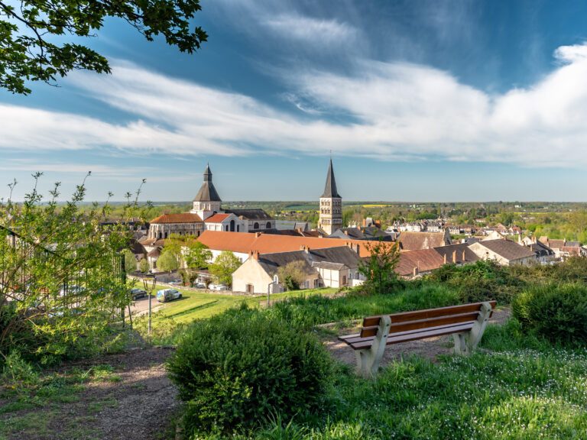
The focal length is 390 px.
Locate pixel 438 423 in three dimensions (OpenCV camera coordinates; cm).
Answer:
(120, 168, 311)

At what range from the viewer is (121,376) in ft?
16.9

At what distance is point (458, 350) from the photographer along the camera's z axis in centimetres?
534

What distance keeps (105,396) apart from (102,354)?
1832 millimetres

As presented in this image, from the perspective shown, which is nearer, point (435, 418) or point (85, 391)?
point (435, 418)

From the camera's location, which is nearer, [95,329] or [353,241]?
[95,329]

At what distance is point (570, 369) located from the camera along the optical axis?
169 inches

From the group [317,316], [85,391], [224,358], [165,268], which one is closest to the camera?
[224,358]

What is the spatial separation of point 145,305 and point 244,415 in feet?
113

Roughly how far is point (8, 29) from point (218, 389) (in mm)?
4388

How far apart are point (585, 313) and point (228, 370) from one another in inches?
213

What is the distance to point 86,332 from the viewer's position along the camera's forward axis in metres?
5.57

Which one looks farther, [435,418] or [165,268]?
[165,268]

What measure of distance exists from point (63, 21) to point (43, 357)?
13.2 ft

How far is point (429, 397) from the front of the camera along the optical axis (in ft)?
12.1

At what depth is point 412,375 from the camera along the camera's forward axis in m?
4.22

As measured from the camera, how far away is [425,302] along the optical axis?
8.29m

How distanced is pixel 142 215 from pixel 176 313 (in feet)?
71.5

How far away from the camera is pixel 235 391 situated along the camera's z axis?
3.12 m

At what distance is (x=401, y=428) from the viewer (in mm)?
3067

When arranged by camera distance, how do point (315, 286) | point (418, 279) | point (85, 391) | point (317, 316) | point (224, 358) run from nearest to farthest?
point (224, 358) → point (85, 391) → point (317, 316) → point (418, 279) → point (315, 286)

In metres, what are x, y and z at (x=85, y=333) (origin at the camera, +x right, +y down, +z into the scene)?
(-2.84, 1.57, 5.68)

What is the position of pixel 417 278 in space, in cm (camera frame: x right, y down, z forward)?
(387, 182, 1180)
